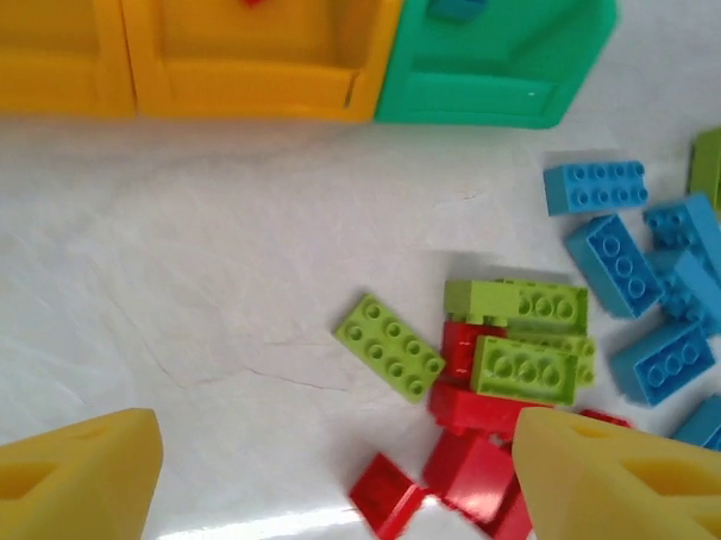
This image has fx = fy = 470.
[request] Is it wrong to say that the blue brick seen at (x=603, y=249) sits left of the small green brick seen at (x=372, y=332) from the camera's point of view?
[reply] Yes.
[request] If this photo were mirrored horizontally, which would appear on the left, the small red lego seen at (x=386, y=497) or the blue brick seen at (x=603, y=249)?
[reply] The blue brick.
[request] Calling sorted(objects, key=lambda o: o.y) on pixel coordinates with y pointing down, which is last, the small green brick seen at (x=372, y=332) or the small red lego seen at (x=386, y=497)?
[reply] The small red lego.
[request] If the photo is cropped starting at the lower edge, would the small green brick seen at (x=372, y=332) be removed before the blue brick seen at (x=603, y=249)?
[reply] Yes.
